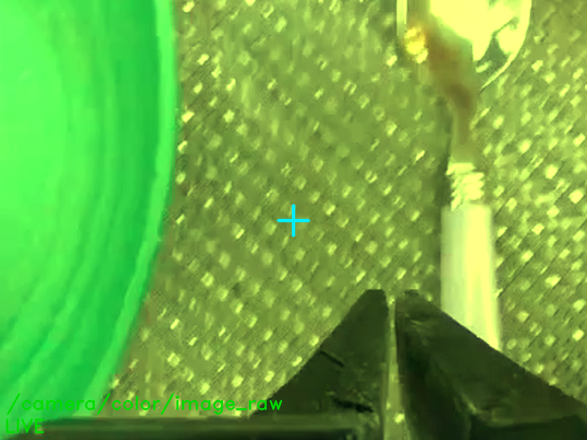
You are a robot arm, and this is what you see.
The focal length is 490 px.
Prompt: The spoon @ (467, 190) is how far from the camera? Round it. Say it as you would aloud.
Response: five inches

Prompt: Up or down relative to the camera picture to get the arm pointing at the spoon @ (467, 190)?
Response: up

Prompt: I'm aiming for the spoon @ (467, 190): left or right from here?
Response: right

